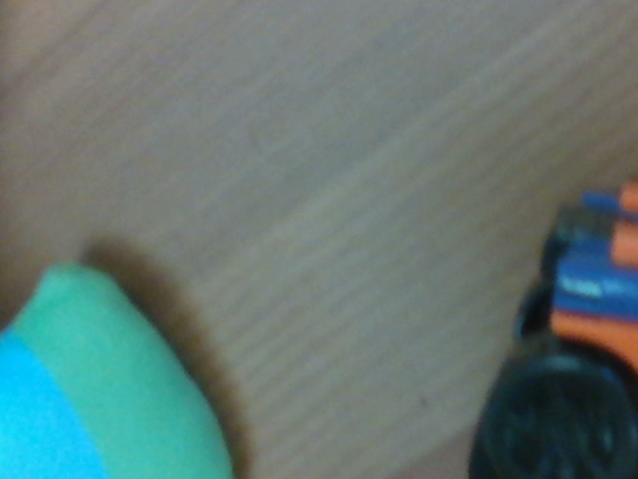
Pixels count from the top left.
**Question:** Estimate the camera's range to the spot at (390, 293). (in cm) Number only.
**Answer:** 22.7

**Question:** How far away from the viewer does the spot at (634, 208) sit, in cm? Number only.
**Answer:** 19.3

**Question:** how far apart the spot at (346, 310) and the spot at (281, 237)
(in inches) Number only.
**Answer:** 0.7

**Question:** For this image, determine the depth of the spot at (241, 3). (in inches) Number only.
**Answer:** 8.9

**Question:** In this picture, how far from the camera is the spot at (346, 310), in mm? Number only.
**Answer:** 229

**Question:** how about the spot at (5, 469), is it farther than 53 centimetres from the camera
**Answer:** No.

